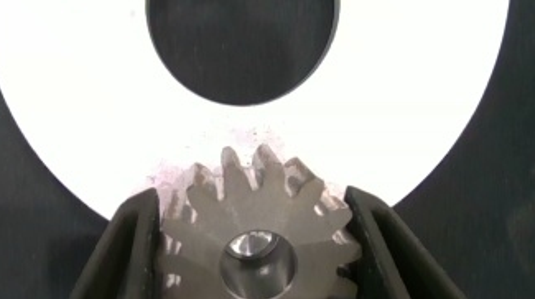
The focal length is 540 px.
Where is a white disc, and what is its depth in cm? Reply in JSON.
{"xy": [117, 125], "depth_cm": 14.6}
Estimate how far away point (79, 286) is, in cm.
9.0
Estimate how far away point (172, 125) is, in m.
0.146
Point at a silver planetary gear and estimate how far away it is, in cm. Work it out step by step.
Pixel: (249, 273)
Endpoints: (164, 248), (358, 257)
Size in pixels = √((358 - 164)² + (257 - 248)²) = 194 px
Real size ≈ 3.8 cm
Distance from the camera = focal length · real size / size in pixels = 540 · 3.8 / 194 = 10.6 cm
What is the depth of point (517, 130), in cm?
15.2
